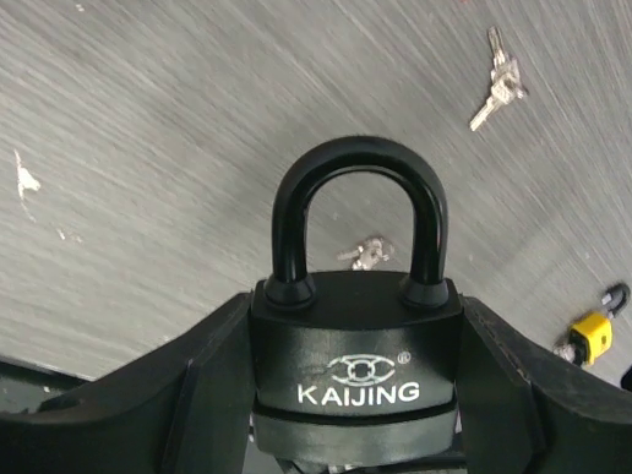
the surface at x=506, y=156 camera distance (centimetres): 36
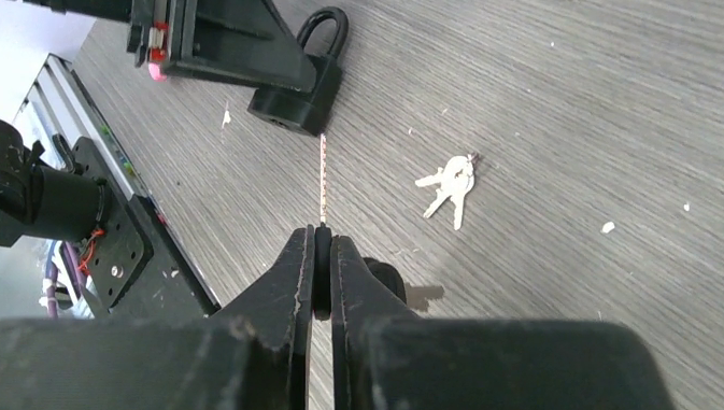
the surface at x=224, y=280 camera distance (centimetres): 33
